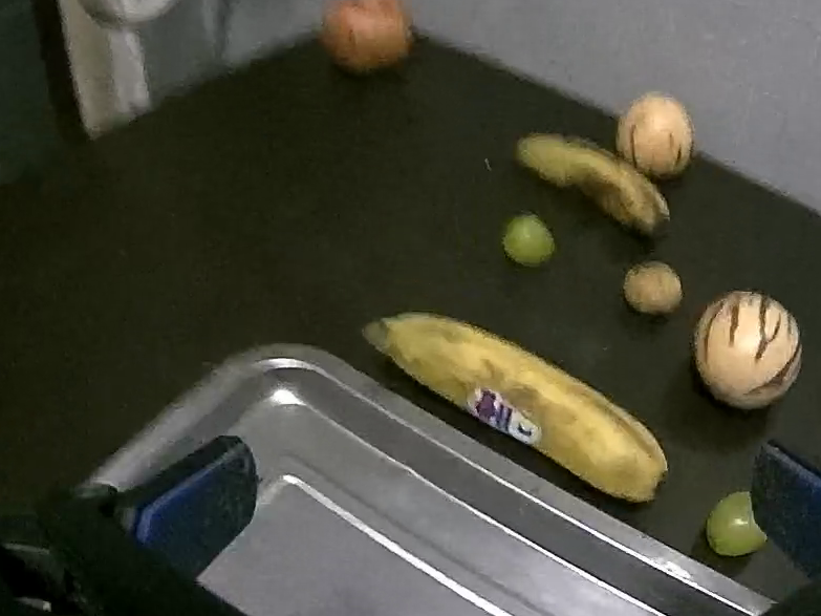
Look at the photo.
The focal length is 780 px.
If this photo were rotated a quarter turn clockwise, would the large banana at (518, 401) end up below or above the striped melon?
A: above B: below
A
If a cloth is pulled across the picture starting from the right edge, which gets covered first: the striped melon or the small banana at (593, 177)?
A: the small banana B: the striped melon
B
Suppose a leash fixed at the camera lets a toy go as far as the large banana at (518, 401) at most. Could the toy get to the apple?
A: yes B: no
B
If you rotated the image a full 360 degrees, which side of the small banana at (593, 177) would the apple be on, right or left?
A: right B: left
B
After exchanging the positions of the apple and the striped melon, would the camera see the striped melon as the nearer of the two?
A: yes B: no
B
If you sort the apple and the large banana at (518, 401) by negative x ascending, which is at index 0, the apple or the large banana at (518, 401)?
A: the apple B: the large banana
B
